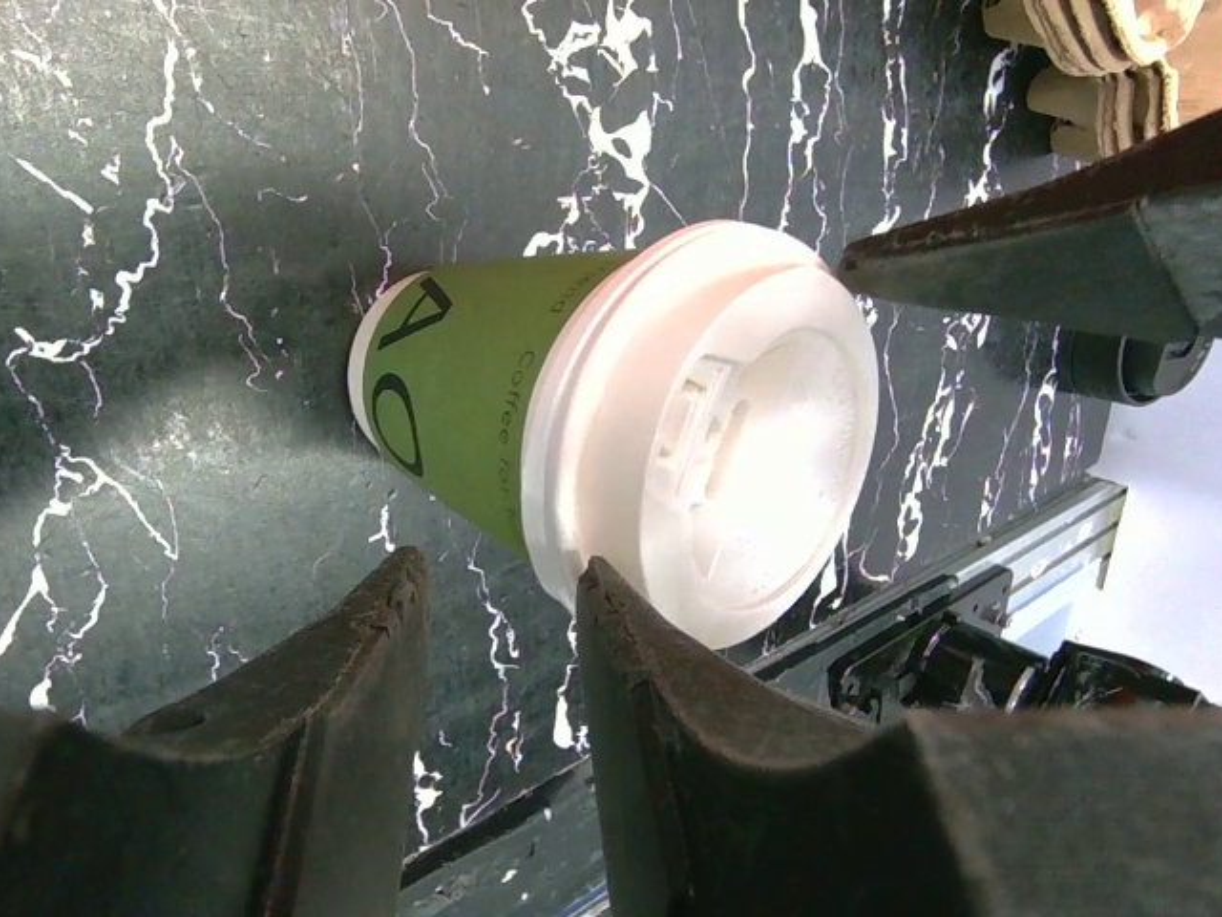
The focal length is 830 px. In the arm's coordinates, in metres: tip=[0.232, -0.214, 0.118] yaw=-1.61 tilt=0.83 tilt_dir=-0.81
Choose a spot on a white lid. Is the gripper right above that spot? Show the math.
White lid: at (703, 396)
Spot straight below the gripper: (275, 437)
Error right in the picture ~ 0.030 m
Error up in the picture ~ 0.030 m
Picture right, in the arm's axes = (cos(yaw), sin(yaw)) = (cos(-1.61), sin(-1.61)) = (-0.039, -0.999)
Picture up, in the arm's axes = (-sin(yaw), cos(yaw)) = (0.999, -0.039)
Move = error right * picture right + error up * picture up = 0.030 * (-0.039, -0.999) + 0.030 * (0.999, -0.039) = (0.029, -0.031) m
Target = tip + move = (0.232, -0.214) + (0.029, -0.031) = (0.261, -0.245) m
Length of the move = sqrt(0.029**2 + (-0.031)**2) = 0.042 m
Lined up (within 0.02 m)? 0.042 >= 0.02, so no
